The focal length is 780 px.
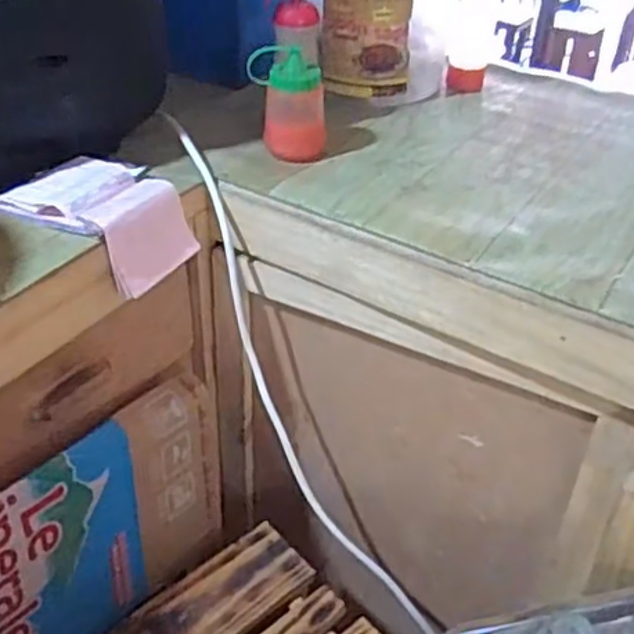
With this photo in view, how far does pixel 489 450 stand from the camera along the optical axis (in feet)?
2.978

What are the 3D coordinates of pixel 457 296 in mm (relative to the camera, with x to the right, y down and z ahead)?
(139, -20, 772)

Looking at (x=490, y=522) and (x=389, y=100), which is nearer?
(x=490, y=522)

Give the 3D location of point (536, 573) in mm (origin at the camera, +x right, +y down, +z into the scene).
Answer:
(268, 314, 962)

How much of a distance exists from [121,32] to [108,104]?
7.9 centimetres

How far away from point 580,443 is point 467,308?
200 millimetres

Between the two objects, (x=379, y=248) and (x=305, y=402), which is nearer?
(x=379, y=248)

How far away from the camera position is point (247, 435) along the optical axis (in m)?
1.094

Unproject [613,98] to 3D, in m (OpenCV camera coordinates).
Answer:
(0.419, -0.308, 1.104)

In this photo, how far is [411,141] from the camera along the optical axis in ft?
3.242

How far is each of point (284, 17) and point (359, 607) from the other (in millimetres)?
824

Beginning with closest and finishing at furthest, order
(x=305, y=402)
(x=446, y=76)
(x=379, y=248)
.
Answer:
(x=379, y=248) < (x=305, y=402) < (x=446, y=76)

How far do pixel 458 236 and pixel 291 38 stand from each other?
33.7 cm

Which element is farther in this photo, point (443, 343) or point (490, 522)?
point (490, 522)

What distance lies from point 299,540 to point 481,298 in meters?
0.563

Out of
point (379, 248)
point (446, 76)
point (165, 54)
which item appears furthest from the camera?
point (446, 76)

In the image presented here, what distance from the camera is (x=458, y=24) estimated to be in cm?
111.6

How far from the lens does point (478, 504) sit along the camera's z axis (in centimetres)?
96.4

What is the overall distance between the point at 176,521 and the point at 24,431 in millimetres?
255

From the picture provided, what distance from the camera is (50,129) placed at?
84.8 cm

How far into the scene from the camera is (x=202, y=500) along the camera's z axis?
3.311ft

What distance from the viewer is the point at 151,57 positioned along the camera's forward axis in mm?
898

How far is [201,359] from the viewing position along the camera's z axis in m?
1.031
